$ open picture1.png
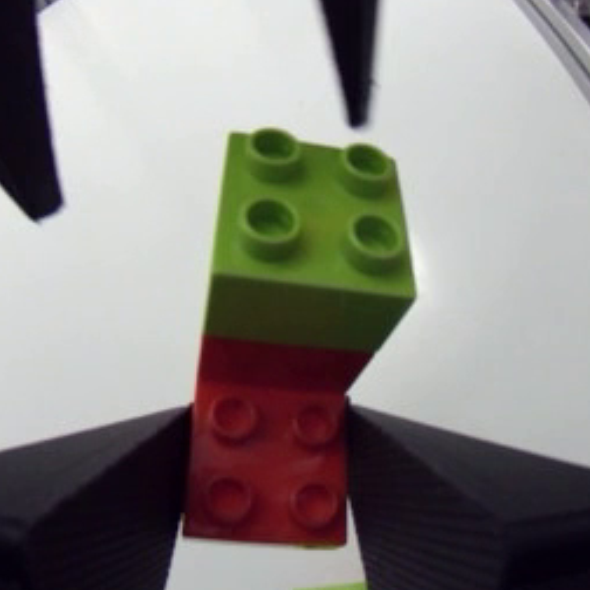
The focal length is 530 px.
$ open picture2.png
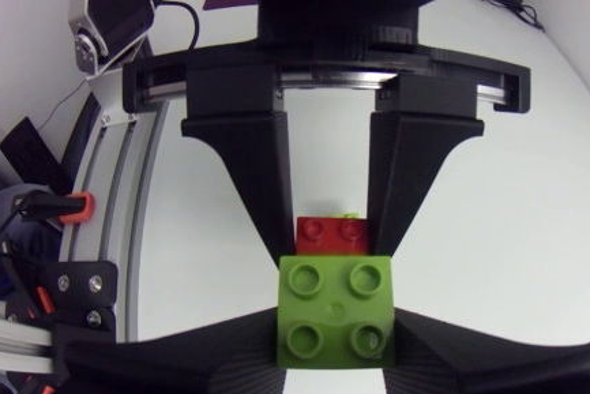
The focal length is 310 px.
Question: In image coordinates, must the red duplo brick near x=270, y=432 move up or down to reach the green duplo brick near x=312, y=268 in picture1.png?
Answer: up

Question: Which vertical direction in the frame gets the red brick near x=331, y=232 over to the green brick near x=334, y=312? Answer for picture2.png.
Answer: down

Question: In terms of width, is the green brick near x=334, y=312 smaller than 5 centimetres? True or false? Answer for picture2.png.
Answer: True.

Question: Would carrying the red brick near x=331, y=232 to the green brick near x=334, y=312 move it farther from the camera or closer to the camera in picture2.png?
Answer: closer

